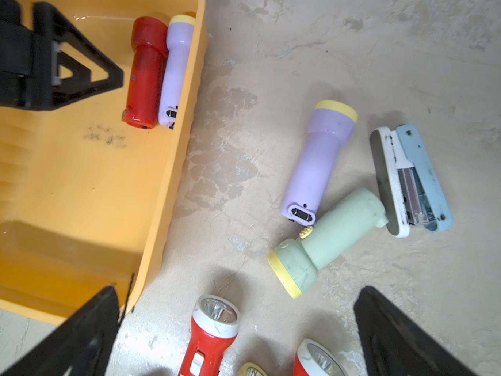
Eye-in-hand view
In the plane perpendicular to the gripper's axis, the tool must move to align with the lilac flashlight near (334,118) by 94 millimeters to the right and 16 millimeters up.
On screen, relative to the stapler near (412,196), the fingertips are lower.
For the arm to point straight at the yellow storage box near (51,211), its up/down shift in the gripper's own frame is 105 millimeters down.
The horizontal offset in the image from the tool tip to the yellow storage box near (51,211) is 244 millimeters to the left.
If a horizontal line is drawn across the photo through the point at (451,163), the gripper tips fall below it.
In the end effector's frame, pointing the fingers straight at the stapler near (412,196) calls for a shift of 171 millimeters to the right and 48 millimeters down.
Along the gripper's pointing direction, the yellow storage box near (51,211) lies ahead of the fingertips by 195 millimeters.
